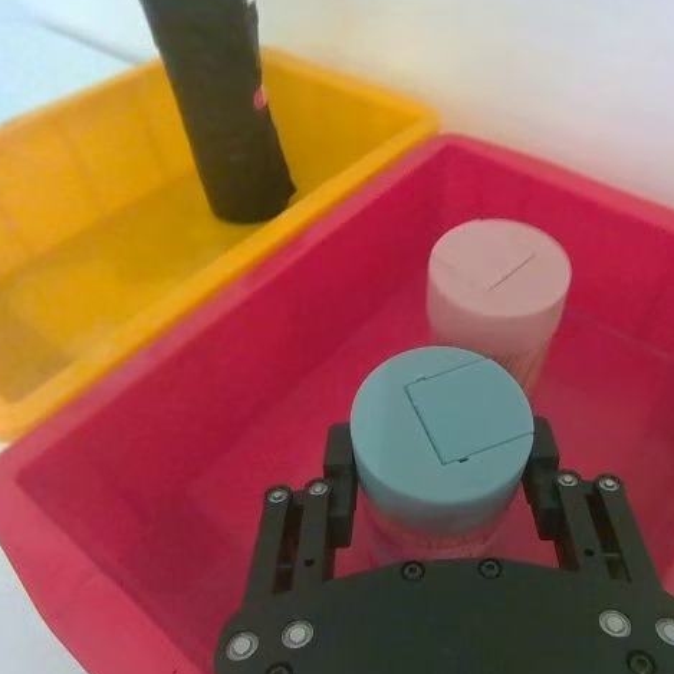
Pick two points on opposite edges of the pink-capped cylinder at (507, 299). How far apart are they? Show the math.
Real size ≈ 4.9 cm
Edges: (428, 264), (559, 322)
Size in the image = sqrt((559 - 428)^2 + (322 - 264)^2) = 143 px
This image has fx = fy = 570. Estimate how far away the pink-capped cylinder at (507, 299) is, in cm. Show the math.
Distance from the camera = focal length * real size / size in the image = 570 * 4.9 / 143 = 19.5 cm
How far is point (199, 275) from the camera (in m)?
0.211
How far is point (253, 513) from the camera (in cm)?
22.2
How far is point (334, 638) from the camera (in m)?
0.101
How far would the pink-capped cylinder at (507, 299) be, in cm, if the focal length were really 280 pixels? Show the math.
Distance from the camera = focal length * real size / size in the image = 280 * 4.9 / 143 = 9.6 cm
